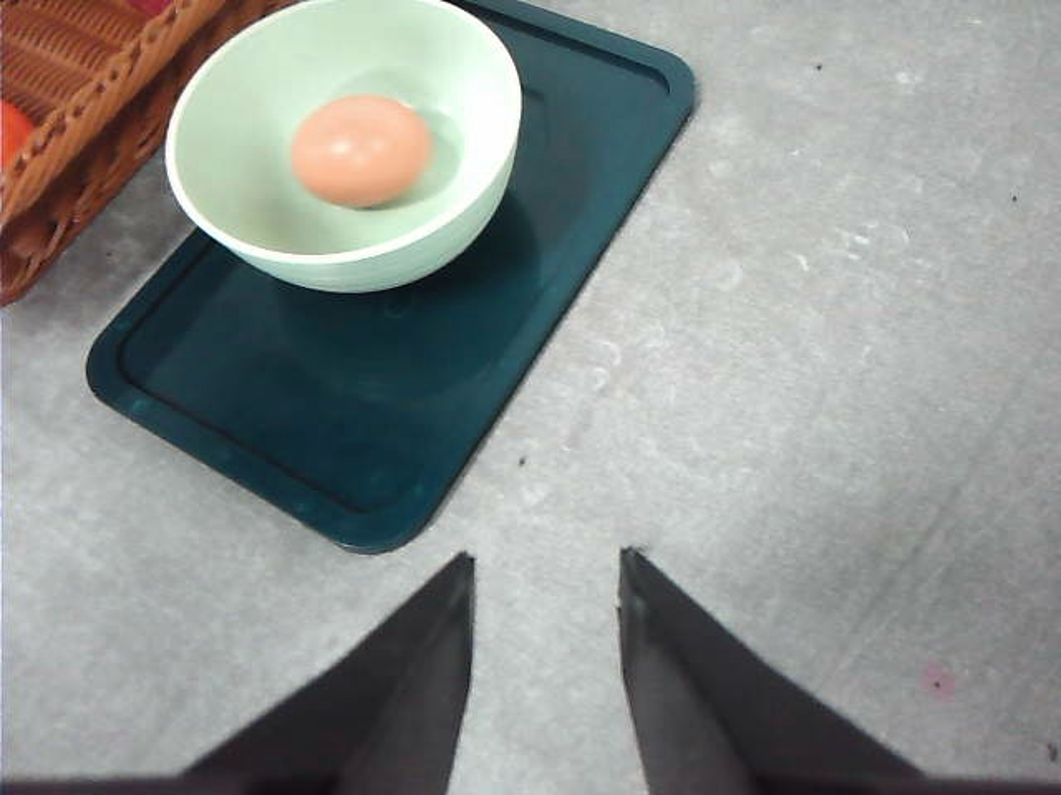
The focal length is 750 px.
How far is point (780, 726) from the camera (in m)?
0.074
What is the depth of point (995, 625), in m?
0.252
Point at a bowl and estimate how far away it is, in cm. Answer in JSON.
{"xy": [425, 53], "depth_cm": 31.7}
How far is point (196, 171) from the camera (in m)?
0.285
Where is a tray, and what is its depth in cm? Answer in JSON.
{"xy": [348, 406], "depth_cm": 29.6}
